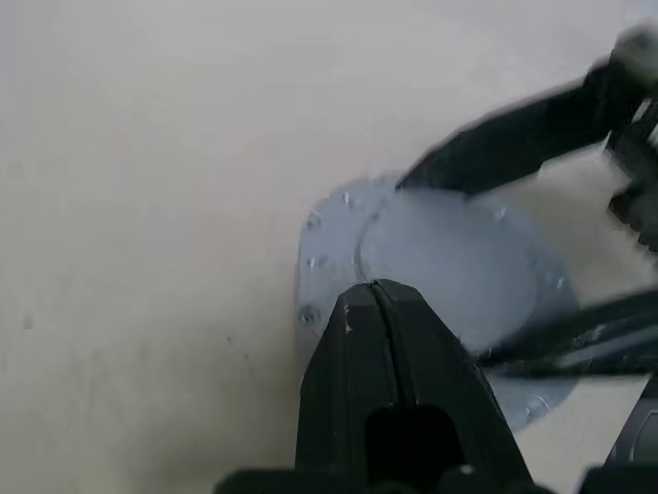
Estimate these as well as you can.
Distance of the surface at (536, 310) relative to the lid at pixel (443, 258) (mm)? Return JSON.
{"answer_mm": 31}
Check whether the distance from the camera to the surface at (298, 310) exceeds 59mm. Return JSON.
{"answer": true}
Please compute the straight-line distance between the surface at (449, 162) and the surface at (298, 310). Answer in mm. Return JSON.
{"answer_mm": 77}
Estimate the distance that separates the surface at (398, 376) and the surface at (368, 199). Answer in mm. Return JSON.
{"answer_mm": 86}
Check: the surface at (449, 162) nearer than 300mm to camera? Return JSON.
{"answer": true}
